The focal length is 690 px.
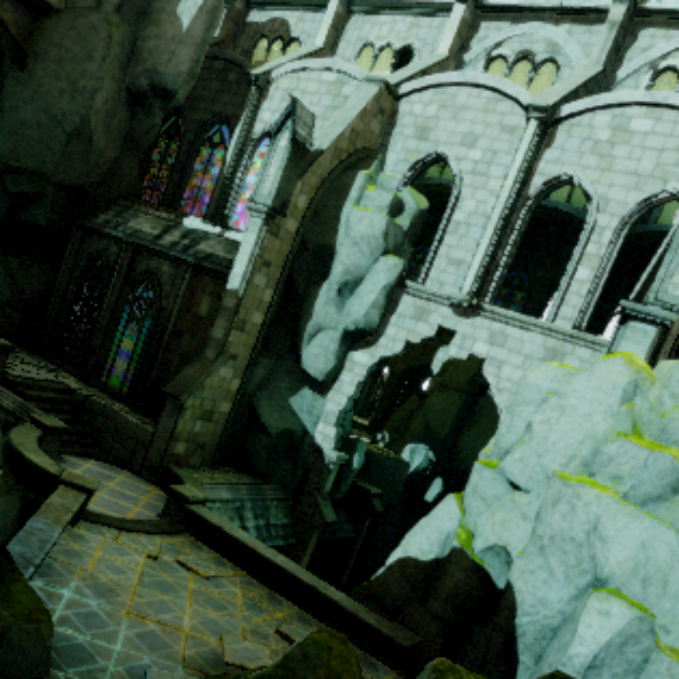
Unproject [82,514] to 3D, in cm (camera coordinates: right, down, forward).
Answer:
(-661, 449, 1663)

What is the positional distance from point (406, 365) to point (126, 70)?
22.7m

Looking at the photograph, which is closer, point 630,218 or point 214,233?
point 630,218

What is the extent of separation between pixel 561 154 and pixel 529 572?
14.1 meters

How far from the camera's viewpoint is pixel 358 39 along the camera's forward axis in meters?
31.9

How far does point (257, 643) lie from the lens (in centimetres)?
1385

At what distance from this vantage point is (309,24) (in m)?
33.4

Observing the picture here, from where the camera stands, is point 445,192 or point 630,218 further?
point 445,192

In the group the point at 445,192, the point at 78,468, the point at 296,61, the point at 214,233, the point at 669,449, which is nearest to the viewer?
the point at 669,449

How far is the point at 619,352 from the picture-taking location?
16.6m

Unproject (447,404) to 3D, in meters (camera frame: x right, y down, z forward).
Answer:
(5.38, 3.53, 36.82)

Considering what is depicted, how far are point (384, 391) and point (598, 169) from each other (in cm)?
2169

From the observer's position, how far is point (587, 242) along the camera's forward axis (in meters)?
22.4

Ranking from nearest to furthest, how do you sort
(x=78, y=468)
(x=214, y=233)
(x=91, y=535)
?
(x=91, y=535)
(x=78, y=468)
(x=214, y=233)

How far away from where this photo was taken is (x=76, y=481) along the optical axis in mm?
16471

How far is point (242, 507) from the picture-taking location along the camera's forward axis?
74.5ft

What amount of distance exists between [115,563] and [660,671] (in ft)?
35.6

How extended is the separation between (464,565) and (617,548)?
3771 millimetres

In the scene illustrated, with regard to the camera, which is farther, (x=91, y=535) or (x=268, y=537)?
(x=268, y=537)

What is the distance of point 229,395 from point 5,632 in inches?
582

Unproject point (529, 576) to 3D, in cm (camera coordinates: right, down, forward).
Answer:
(379, 490, 1430)

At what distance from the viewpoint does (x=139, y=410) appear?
24.0 meters

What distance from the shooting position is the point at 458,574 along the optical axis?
15984 mm
